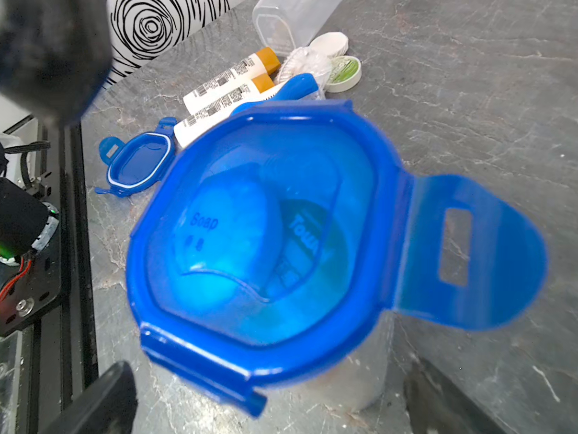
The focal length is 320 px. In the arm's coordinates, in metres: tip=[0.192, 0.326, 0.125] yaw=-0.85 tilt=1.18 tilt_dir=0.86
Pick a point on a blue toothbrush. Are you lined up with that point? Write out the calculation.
Blue toothbrush: pixel (295, 89)
Where the gripper would land, going straight down: (336, 426)
Gap right in the image ≈ -0.004 m
Gap up in the image ≈ 0.254 m
Image right, in the arm's axes = (cos(yaw), sin(yaw)) = (cos(-0.85), sin(-0.85)) = (0.660, -0.751)
Image up, in the arm's axes = (-sin(yaw), cos(yaw)) = (0.751, 0.660)
Move = gap right * image right + gap up * image up = -0.004 * (0.660, -0.751) + 0.254 * (0.751, 0.660) = (0.188, 0.171) m
Target = tip + move = (0.192, 0.326) + (0.188, 0.171) = (0.380, 0.497) m
Length of the move = sqrt(0.188^2 + 0.171^2) = 0.254 m
Lined up (within 0.02 m)? 0.254 >= 0.02, so no
